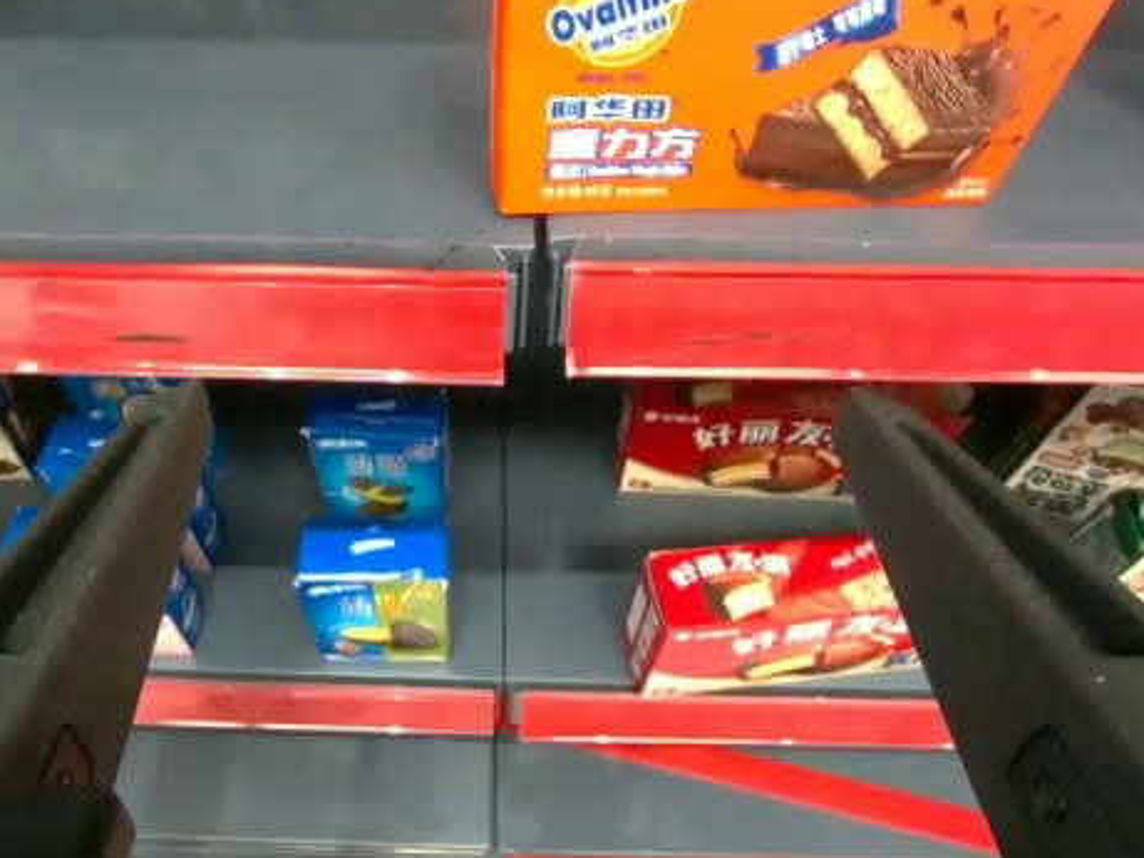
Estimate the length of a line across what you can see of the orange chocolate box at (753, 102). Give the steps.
Real size ≈ 17.5 cm
Opposite edges: (492, 102), (1050, 102)
Apparent size = 1050 − 492 = 558 px
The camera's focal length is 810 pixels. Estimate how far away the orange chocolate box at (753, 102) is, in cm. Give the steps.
Depth = focal length × real size ÷ apparent size = 810 × 17.5 ÷ 558 = 25.4 cm
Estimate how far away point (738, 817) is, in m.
0.81
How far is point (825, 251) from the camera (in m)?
0.27
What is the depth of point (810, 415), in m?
0.62
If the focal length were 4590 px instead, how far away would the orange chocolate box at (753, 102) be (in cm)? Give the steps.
Depth = focal length × real size ÷ apparent size = 4590 × 17.5 ÷ 558 = 144.0 cm
